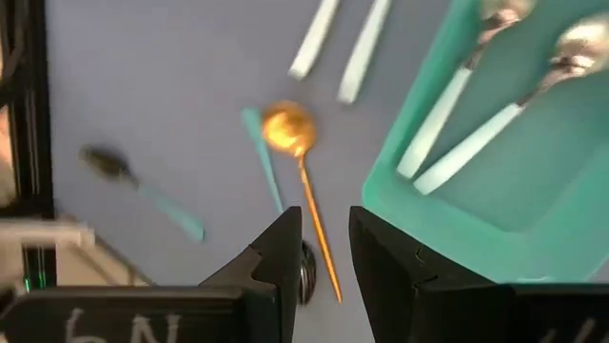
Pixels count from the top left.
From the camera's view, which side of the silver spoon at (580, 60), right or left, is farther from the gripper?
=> Right.
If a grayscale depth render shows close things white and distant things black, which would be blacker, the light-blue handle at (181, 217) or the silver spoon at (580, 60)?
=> The light-blue handle.
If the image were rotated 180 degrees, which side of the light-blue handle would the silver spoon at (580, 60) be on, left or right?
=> Left.
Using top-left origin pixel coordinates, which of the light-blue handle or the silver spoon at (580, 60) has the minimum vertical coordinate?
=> The silver spoon.
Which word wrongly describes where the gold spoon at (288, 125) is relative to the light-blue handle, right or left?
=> Left.
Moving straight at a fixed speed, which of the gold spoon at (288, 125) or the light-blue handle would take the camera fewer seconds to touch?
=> The gold spoon.
